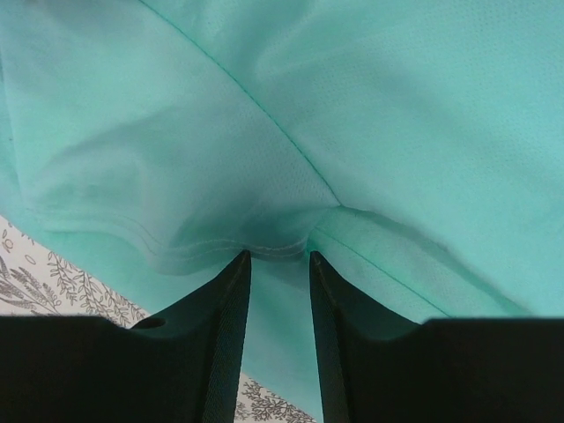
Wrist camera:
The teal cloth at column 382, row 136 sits 139mm from the camera.
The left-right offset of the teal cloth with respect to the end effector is 42mm right.
